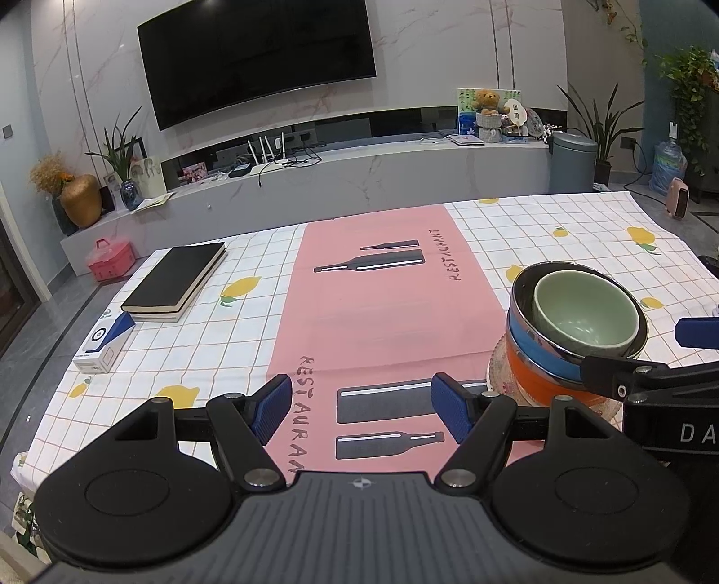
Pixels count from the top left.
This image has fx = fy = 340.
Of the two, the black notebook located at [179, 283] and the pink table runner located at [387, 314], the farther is the black notebook.
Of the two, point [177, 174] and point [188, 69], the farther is point [177, 174].
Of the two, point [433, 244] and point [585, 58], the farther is point [585, 58].
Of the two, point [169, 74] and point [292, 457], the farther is point [169, 74].
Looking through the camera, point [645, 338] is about 18 cm away.
